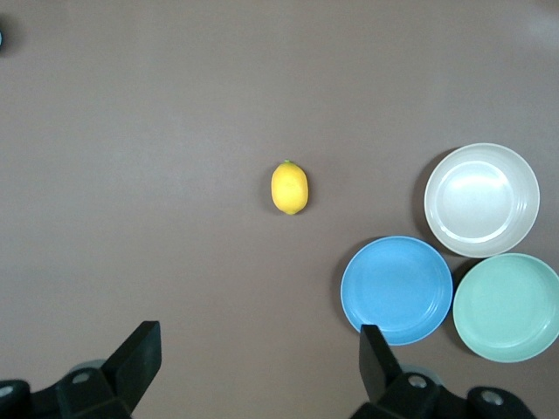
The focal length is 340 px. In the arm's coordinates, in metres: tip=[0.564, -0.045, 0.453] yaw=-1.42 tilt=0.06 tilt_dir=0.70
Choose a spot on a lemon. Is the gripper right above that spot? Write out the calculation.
Lemon: pixel (290, 187)
Spot straight below the gripper: (284, 237)
Gap right in the image ≈ 0.012 m
Gap up in the image ≈ 0.088 m
Image right, in the arm's axes = (cos(yaw), sin(yaw)) = (cos(-1.42), sin(-1.42)) = (0.150, -0.989)
Image up, in the arm's axes = (-sin(yaw), cos(yaw)) = (0.989, 0.150)
Move = gap right × image right + gap up × image up = 0.012 × (0.150, -0.989) + 0.088 × (0.989, 0.150) = (0.089, 0.001) m
New position = tip + move = (0.564, -0.045) + (0.089, 0.001) = (0.653, -0.044) m
Length of the move = √(0.089² + 0.001²) = 0.089 m
Lined up (within 0.02 m)? 0.089 ≥ 0.02, so no
